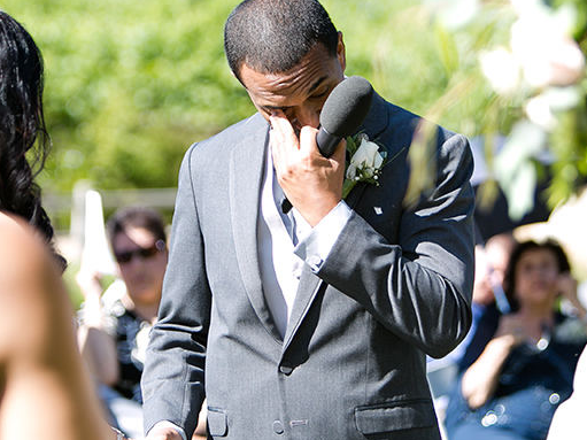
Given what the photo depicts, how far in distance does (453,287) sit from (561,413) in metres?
0.55

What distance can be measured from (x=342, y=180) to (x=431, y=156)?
0.23m

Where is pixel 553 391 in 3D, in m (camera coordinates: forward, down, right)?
(5.85, 0.98, 1.48)

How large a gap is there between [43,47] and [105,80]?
4.93ft

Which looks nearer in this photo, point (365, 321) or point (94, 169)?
point (365, 321)

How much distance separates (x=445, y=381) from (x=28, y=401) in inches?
237

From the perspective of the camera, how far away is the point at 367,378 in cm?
256

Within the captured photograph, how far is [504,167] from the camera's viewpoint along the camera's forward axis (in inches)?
65.3

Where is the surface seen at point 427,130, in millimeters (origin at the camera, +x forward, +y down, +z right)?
(1700, -148, 222)

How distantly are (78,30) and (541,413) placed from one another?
1892 cm

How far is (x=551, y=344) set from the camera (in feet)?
19.4

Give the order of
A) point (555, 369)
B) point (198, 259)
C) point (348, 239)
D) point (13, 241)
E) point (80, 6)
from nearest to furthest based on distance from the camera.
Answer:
point (13, 241) → point (348, 239) → point (198, 259) → point (555, 369) → point (80, 6)

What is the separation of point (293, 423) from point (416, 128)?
0.83 meters

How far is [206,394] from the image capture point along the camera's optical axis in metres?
2.84

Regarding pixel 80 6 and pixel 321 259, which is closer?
pixel 321 259

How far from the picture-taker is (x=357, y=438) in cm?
255

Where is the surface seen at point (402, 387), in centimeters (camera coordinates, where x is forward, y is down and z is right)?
(259, 43, 28)

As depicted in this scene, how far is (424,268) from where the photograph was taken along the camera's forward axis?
249 cm

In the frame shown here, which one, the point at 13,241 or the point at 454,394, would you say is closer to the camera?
the point at 13,241

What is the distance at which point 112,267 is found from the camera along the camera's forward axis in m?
5.44

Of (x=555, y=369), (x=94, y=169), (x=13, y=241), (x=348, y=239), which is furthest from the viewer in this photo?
(x=94, y=169)

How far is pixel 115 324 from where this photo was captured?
5790 millimetres

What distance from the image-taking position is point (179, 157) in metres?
22.1
